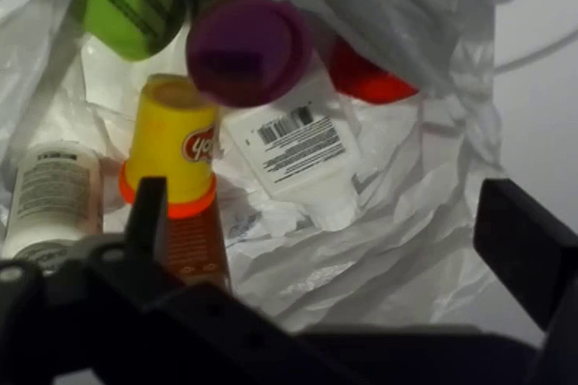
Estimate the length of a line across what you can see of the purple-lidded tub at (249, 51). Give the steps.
True size ≈ 5.0 cm
Edges: (191, 31), (306, 72)
Size in pixels = √((306 - 191)² + (72 - 31)²) = 122 px
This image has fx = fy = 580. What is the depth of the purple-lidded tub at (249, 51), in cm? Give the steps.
Distance from the camera = focal length × true size / size in pixels = 580 × 5.0 / 122 = 23.8 cm
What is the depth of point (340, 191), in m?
0.32
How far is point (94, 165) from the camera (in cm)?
30.8
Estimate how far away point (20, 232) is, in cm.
26.4
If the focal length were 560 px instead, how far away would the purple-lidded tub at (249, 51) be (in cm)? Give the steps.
Distance from the camera = focal length × true size / size in pixels = 560 × 5.0 / 122 = 23.0 cm
